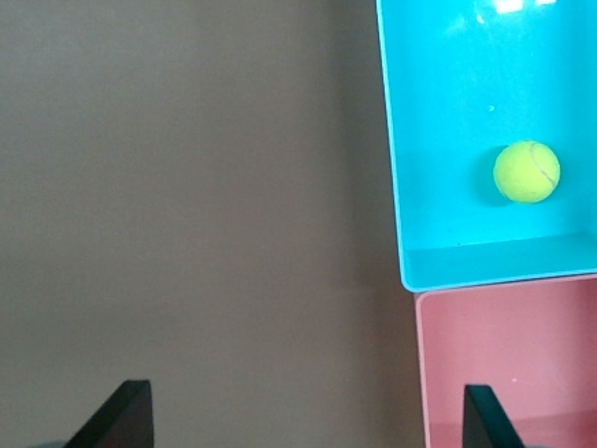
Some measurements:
**Question:** Can you tell how much farther the camera is from the point at (81, 314) than from the point at (570, 140) (cm)?
**Answer:** Roughly 9.0 centimetres

**Question:** Can you tell how far the point at (74, 206) is from the camera (cm)?
**Answer:** Roughly 61.3 centimetres

**Question:** Depth reading at the point at (63, 145) (cm)?
**Answer:** Roughly 59.8 centimetres

**Question:** The point at (321, 104) is how far from the camera (cm)?
**Answer:** Roughly 56.5 centimetres

